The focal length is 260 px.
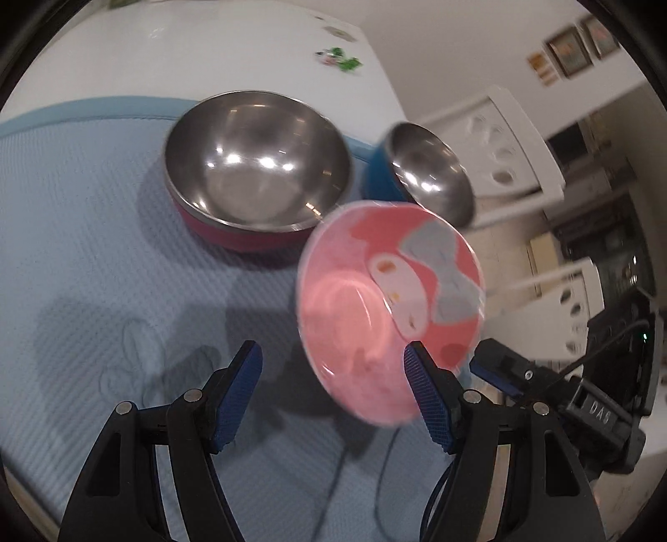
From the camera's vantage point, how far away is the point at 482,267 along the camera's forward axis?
1.708 meters

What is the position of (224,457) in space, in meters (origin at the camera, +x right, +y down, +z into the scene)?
(-0.070, 0.118, 0.128)

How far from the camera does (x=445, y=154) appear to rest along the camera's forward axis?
0.232 meters

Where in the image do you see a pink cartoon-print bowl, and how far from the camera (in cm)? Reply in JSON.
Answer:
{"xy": [392, 316], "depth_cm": 20.8}

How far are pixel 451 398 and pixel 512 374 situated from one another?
0.086m

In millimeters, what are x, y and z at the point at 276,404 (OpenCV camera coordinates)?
(-36, 85, 156)

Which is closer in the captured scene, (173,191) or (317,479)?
(173,191)

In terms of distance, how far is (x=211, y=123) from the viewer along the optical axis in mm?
137

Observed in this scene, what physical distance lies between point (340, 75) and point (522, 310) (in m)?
0.824

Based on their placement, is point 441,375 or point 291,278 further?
point 291,278

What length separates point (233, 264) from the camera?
16.8 centimetres

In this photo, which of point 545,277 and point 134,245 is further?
point 545,277

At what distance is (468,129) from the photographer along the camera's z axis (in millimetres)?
517

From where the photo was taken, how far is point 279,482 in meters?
0.137

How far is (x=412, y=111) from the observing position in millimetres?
816

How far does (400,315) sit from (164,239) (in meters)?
0.190

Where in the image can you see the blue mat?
(84, 250)

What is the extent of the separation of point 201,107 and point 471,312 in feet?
0.781

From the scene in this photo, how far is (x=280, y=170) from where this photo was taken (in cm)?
17.8

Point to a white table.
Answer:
(250, 50)
